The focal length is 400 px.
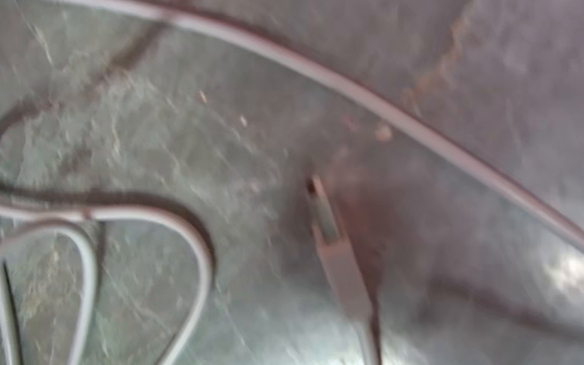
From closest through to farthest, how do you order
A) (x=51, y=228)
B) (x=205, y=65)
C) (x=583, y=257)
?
(x=583, y=257) → (x=205, y=65) → (x=51, y=228)

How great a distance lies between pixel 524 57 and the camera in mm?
97

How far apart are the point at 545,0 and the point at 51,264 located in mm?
170

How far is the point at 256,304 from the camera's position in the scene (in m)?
0.127

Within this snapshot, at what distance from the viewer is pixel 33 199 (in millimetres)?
146

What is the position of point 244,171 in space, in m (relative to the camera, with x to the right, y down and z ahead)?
(-0.014, -0.003, 0.122)

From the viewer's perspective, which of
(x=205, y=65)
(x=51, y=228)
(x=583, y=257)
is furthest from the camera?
(x=51, y=228)

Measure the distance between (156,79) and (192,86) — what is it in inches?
0.49

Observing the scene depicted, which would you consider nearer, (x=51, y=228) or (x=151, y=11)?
(x=151, y=11)

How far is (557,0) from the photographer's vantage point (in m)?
0.093

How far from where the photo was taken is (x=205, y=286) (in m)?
0.130

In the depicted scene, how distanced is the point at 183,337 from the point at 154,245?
30 millimetres

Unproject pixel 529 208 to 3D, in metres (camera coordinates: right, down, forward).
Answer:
(0.060, 0.006, 0.101)

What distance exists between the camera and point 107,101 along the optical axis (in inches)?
5.19

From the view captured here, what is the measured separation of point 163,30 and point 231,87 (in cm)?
2.7

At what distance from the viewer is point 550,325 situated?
0.103 meters

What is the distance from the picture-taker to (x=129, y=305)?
0.462 ft

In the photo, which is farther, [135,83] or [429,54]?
[135,83]

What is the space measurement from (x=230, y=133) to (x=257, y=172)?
0.013m

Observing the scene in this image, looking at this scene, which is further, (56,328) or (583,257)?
(56,328)

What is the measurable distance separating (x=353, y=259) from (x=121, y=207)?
78 mm

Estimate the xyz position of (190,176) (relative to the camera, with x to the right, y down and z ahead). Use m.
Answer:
(-0.031, -0.002, 0.127)

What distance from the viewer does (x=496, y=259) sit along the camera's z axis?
105mm
